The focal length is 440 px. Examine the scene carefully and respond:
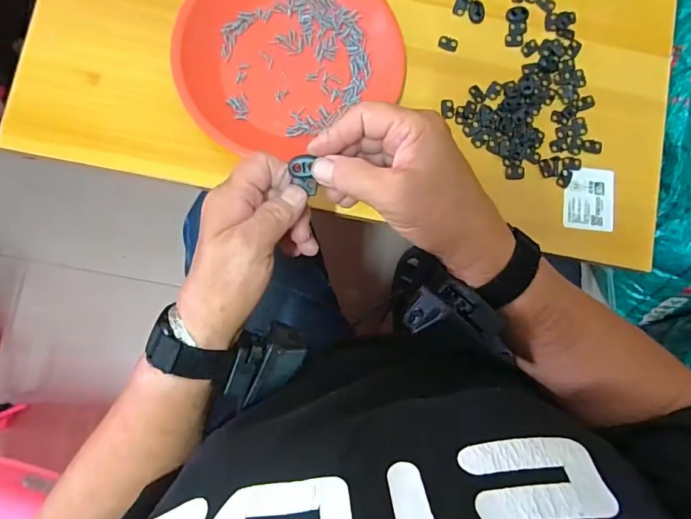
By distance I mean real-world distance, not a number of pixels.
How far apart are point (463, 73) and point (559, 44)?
100mm

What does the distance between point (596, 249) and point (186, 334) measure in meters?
0.36

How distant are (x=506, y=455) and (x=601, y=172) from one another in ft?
1.04

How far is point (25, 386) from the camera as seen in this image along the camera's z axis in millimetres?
822

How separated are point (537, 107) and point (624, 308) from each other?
0.64 metres

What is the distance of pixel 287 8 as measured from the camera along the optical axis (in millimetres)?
400

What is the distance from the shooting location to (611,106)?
416mm

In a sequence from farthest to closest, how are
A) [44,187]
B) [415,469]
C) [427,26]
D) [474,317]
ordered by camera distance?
1. [44,187]
2. [427,26]
3. [474,317]
4. [415,469]

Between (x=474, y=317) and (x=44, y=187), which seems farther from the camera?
(x=44, y=187)

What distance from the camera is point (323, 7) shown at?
0.40 meters

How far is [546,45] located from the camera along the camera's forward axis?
1.380 feet

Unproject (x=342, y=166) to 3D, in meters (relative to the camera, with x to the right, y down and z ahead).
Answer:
(-0.002, -0.057, 0.266)

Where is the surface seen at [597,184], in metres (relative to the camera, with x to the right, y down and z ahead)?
(0.238, -0.071, 0.412)

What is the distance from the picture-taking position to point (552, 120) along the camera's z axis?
16.36 inches

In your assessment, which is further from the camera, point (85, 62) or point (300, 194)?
point (85, 62)

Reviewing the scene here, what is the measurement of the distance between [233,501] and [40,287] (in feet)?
2.79

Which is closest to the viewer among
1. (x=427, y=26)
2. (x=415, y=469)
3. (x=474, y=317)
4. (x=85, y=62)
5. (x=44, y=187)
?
(x=415, y=469)

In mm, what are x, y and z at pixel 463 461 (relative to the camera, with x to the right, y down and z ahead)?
(55, 94, 204)

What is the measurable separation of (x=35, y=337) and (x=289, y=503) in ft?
2.82

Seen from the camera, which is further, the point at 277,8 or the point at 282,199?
the point at 277,8

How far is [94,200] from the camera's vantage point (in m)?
0.86

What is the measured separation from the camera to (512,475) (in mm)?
195

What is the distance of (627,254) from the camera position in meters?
0.41
